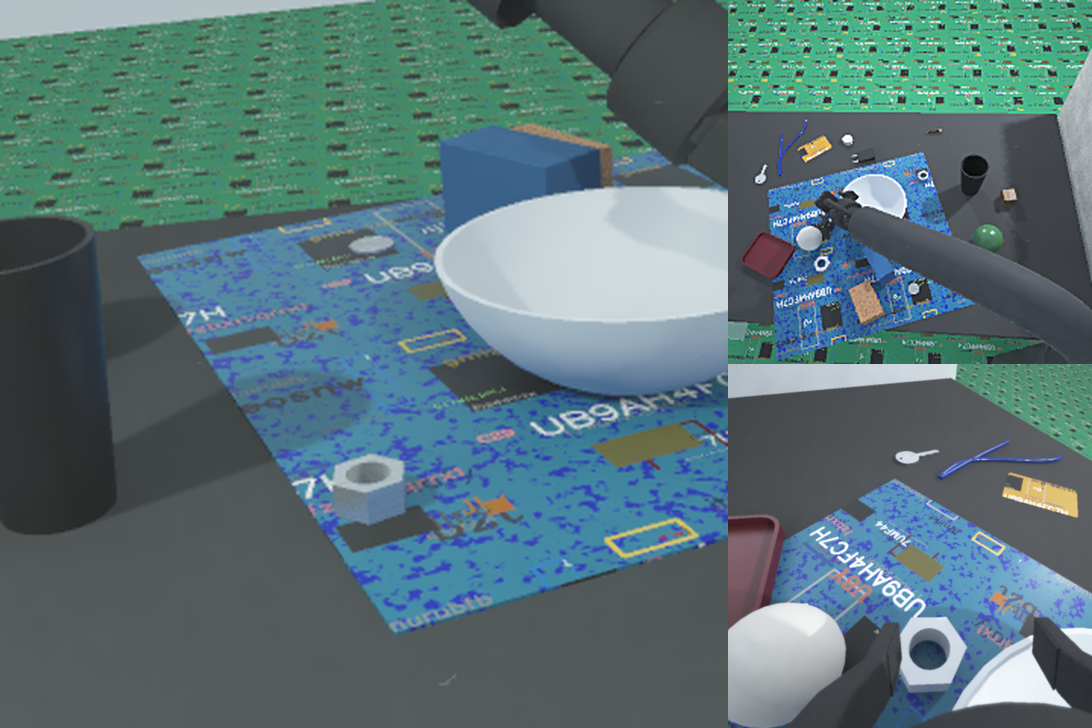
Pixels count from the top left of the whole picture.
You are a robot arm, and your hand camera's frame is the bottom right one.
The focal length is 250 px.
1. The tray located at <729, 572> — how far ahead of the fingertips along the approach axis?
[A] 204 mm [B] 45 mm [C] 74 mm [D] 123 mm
C
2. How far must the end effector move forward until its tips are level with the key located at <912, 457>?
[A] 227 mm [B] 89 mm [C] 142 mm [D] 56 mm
A
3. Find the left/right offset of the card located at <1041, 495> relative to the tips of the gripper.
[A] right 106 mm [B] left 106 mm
A
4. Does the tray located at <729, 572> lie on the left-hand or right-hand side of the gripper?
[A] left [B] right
A
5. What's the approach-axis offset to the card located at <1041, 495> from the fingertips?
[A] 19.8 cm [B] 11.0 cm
A
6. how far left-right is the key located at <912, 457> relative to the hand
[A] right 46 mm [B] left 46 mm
B
